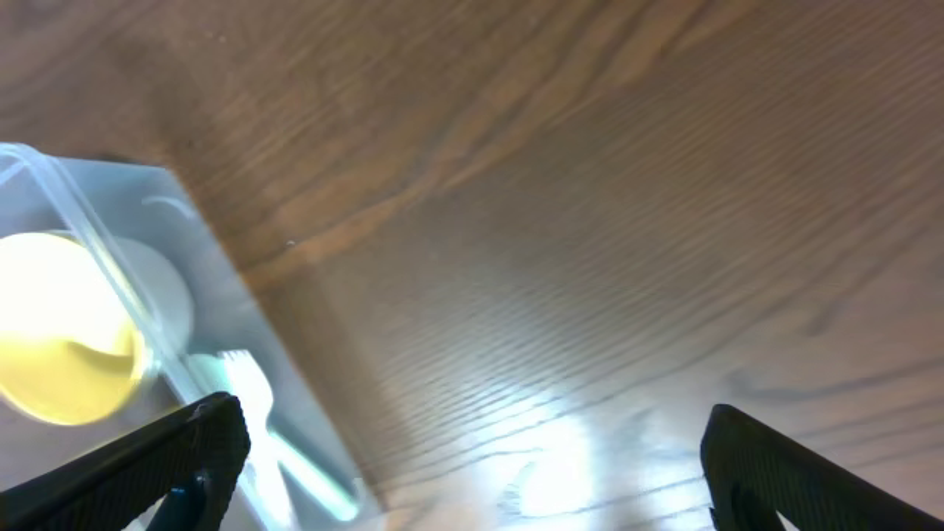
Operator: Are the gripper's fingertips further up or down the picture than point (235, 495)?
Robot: The gripper's fingertips are further up in the picture.
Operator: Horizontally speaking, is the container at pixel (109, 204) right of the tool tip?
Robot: No.
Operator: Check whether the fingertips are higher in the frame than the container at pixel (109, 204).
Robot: No.
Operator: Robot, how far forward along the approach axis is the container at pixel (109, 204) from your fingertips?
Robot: About 0.204 m, forward only.
